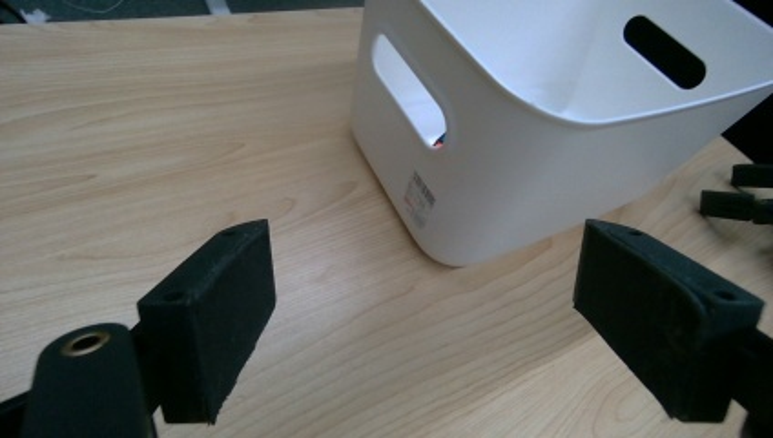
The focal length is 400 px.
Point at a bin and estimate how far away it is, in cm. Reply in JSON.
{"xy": [509, 165], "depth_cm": 18.3}
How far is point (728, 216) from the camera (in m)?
0.358
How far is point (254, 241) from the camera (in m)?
0.087
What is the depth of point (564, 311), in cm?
28.4
